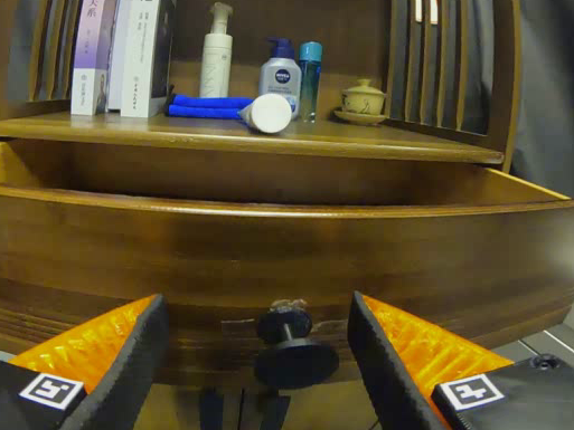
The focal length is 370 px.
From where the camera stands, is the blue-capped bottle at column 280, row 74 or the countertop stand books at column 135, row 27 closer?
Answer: the countertop stand books
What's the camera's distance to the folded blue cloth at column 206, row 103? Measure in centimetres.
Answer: 45.0 cm
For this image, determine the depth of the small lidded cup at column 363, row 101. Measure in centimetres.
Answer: 55.0 cm
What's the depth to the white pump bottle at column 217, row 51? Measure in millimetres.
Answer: 475 mm
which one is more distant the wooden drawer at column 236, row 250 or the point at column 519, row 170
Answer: the point at column 519, row 170
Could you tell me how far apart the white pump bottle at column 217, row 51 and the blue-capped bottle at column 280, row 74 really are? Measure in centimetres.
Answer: 10.1 cm
